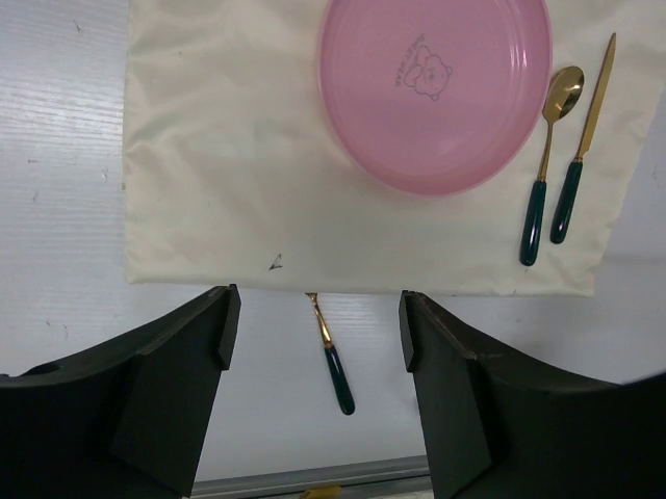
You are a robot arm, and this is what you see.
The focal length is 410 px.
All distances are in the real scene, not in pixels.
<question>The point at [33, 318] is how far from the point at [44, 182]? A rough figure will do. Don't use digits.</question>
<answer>eleven centimetres</answer>
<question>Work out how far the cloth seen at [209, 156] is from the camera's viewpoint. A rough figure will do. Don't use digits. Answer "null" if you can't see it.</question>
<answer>thirty-one centimetres</answer>
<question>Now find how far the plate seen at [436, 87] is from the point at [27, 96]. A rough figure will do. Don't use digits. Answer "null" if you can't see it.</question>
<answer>thirty centimetres</answer>
